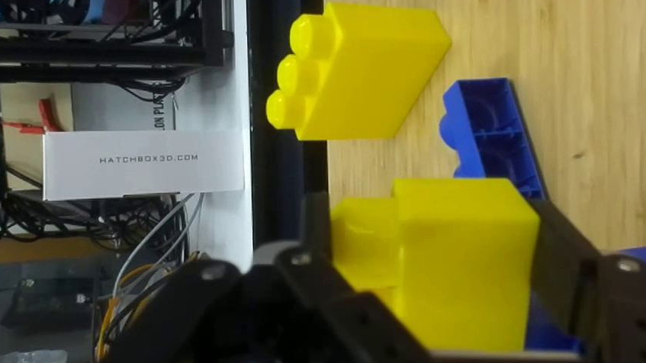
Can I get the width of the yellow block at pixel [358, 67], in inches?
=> Around 4.1 in across.
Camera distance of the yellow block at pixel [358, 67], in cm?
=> I'd estimate 35.5 cm.
